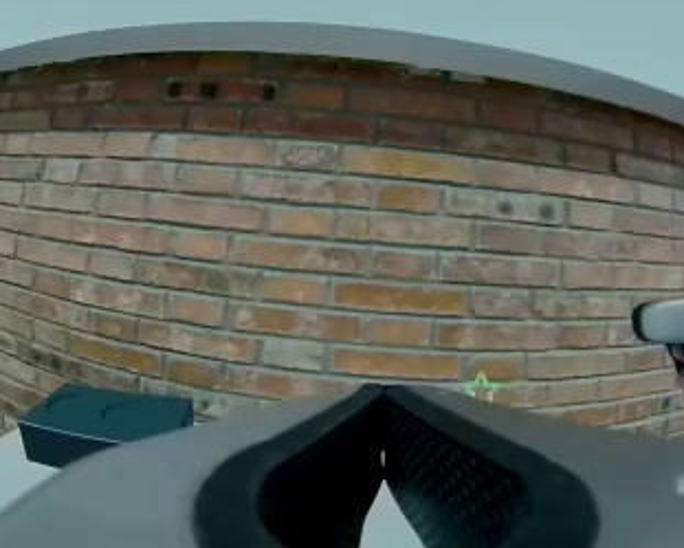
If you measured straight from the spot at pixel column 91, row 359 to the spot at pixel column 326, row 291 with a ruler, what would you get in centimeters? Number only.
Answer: 51.7
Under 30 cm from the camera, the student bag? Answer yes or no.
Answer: No student bag in view
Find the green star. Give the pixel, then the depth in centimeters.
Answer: column 484, row 386, 56.9 cm
